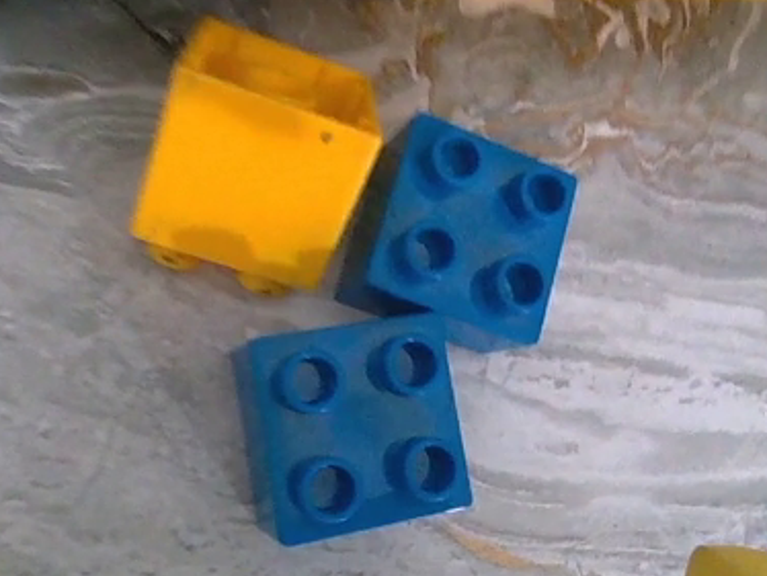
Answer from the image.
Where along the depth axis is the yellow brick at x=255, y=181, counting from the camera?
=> The depth is 12.1 centimeters.
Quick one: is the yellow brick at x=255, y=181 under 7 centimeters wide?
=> yep
